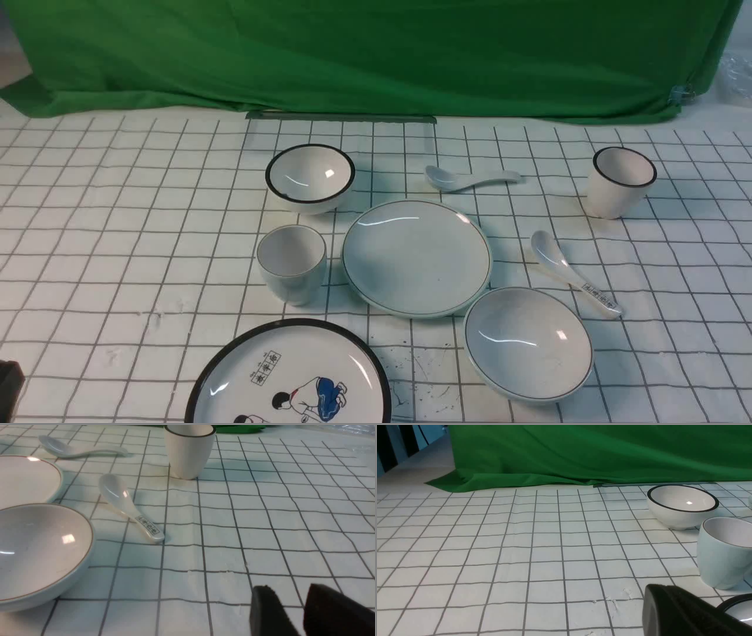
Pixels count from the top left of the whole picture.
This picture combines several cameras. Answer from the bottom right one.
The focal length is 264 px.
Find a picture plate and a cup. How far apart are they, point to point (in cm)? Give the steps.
Picture plate: at (737, 606), depth ≈ 28.7 cm
Cup: at (723, 554), depth ≈ 30.0 cm
Difference in the image plane ≈ 5.6 cm
Depth difference = 30.0 - 28.7 = 1.3 cm
Total distance = sqrt(difference in the image plane^2 + depth difference^2) = sqrt(5.6^2 + 1.3^2) = 5.7 cm
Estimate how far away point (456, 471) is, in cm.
60.0
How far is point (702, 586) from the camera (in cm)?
34.0
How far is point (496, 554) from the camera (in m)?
0.403
